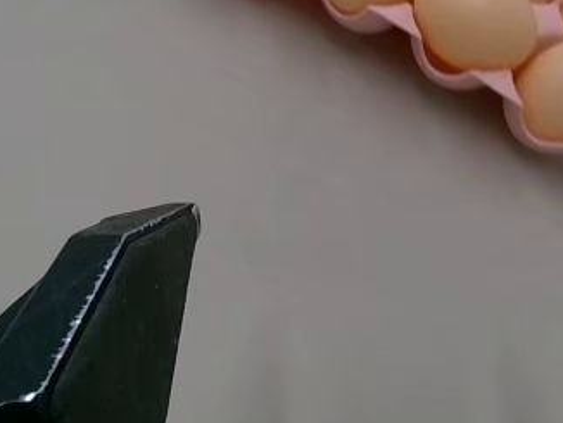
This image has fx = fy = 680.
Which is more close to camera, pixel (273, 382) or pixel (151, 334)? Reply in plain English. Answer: The closer one is pixel (151, 334).
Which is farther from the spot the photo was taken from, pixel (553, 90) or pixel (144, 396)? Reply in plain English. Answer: I'd go with pixel (553, 90).
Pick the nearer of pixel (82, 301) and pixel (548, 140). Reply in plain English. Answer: The closer one is pixel (82, 301).
